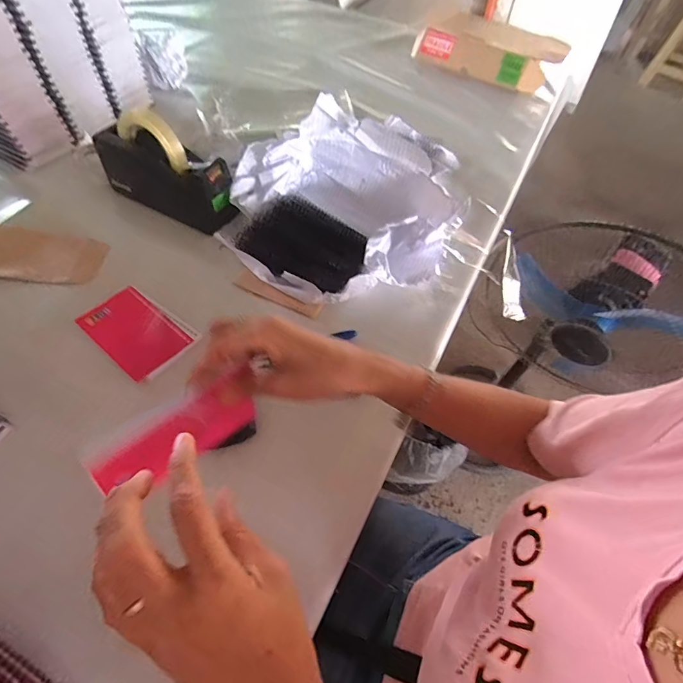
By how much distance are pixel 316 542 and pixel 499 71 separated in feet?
3.273

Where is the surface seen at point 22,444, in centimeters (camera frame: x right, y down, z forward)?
(-32.1, 10.4, 40.3)

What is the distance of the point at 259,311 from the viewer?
52.9 centimetres

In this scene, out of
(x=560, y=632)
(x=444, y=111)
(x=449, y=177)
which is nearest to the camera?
(x=560, y=632)

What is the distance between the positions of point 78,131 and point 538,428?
80.9cm

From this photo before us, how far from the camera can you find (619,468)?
0.270 metres

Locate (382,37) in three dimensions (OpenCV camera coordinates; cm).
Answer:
(10.9, -80.6, 108.4)

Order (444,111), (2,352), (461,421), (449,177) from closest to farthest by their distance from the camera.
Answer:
(461,421) → (2,352) → (449,177) → (444,111)

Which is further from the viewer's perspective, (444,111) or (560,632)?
(444,111)

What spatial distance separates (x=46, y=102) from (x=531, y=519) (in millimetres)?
836

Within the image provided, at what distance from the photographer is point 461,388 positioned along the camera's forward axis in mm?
356

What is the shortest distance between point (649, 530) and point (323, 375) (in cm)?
21.4

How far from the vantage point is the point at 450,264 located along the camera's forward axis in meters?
0.572

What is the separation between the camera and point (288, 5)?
1.128 metres

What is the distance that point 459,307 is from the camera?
1.799 feet

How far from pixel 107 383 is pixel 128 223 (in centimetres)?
28.9

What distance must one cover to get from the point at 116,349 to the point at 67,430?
4.04 inches

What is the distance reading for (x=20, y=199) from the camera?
0.615m

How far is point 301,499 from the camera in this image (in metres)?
0.405

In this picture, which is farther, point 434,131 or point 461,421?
point 434,131

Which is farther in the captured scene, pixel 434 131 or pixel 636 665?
pixel 434 131

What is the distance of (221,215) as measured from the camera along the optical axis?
59.0cm

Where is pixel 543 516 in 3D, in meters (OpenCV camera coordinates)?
(0.139, 0.121, 0.278)
